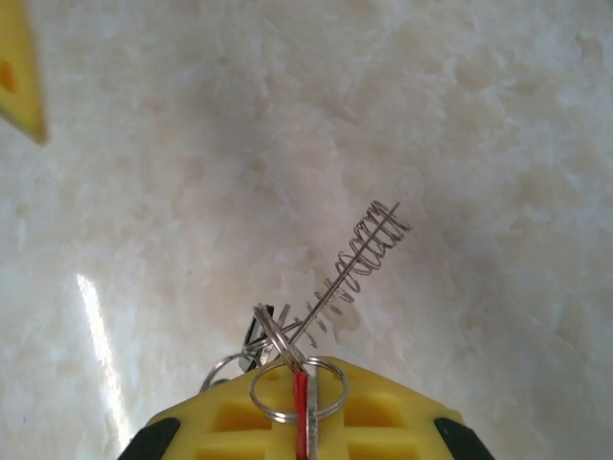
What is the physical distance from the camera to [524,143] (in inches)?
14.41

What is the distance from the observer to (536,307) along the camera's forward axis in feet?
1.05

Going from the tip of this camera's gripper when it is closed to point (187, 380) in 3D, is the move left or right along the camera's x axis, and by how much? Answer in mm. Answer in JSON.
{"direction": "left", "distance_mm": 92}

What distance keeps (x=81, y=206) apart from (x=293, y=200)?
0.18 m

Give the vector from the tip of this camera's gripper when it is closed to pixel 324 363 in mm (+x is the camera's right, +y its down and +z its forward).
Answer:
(3, -6, -9)

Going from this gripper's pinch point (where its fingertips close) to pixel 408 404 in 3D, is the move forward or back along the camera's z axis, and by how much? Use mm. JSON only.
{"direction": "back", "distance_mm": 26}

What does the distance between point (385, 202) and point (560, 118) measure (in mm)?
209

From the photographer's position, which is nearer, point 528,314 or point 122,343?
point 122,343

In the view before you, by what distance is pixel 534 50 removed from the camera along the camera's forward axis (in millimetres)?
401

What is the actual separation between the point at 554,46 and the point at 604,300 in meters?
0.27

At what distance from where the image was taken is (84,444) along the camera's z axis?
27.2 cm

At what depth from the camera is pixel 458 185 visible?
349 mm

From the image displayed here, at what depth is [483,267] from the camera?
32.7cm

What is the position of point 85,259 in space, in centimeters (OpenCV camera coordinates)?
(-18.4, 2.1, 31.0)

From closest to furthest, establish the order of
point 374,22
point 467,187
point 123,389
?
1. point 123,389
2. point 467,187
3. point 374,22

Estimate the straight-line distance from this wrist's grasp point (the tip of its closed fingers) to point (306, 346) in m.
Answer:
0.21

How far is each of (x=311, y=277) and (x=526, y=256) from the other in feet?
0.63

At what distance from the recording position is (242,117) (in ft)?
1.17

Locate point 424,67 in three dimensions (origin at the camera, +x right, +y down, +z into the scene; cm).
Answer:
(12.2, -17.2, 38.6)

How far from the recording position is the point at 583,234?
0.34 metres

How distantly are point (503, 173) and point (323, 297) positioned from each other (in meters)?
0.21

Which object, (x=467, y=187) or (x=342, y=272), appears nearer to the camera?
(x=342, y=272)

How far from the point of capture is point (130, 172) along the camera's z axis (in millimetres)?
335

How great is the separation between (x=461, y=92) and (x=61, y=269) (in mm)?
404

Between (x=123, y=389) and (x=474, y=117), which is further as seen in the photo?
(x=474, y=117)

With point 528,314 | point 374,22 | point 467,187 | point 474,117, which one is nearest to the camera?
point 528,314

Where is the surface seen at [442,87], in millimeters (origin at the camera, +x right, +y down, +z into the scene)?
(138, -149, 380)
